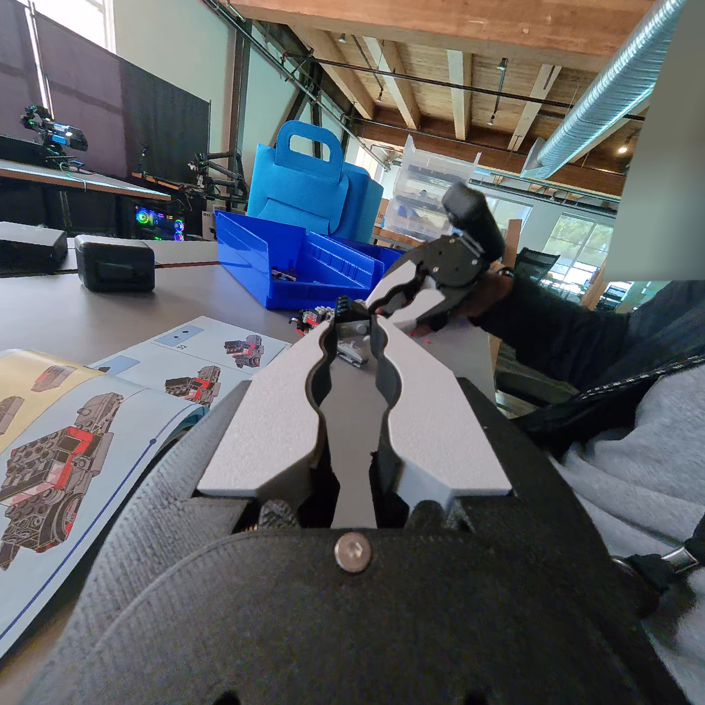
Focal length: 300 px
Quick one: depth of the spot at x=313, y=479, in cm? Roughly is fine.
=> Estimated at 7 cm.
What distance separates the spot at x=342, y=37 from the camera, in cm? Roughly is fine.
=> 456 cm.
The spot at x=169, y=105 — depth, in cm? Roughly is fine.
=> Looks like 360 cm.
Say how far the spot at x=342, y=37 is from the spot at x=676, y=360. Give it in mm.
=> My estimate is 6534 mm.
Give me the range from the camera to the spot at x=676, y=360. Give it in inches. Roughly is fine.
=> Roughly 9 in.
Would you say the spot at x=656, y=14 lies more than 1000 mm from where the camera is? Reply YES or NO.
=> YES.
